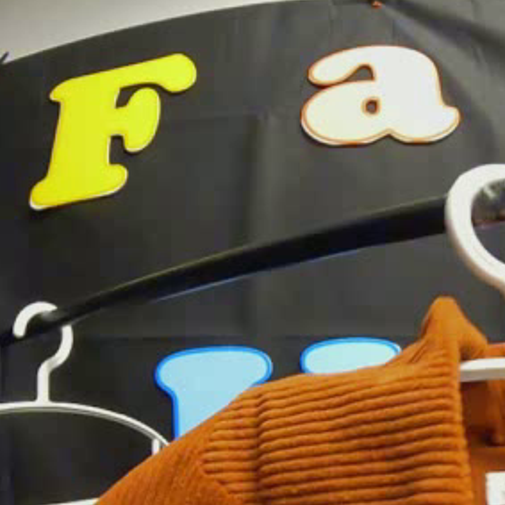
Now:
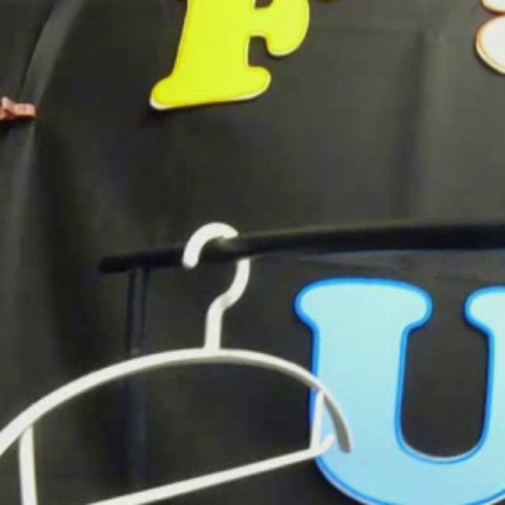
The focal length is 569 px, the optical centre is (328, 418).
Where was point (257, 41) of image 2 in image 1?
[116, 140]
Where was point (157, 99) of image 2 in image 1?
[35, 200]
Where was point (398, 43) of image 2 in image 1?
[235, 128]
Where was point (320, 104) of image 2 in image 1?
[169, 194]
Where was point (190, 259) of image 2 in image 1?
[19, 329]
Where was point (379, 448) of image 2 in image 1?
hidden
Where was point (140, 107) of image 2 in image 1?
[21, 208]
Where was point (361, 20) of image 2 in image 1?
[204, 109]
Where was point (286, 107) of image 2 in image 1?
[141, 200]
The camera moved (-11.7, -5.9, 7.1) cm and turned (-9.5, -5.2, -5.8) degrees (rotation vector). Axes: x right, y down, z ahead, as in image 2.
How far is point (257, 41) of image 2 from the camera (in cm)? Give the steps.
In image 1: (116, 140)
Lens distortion: too large to triangulate
Depth ≈ 64.2 cm
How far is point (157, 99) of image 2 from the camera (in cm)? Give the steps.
In image 1: (35, 200)
Lens distortion: too large to triangulate
Depth ≈ 68.2 cm
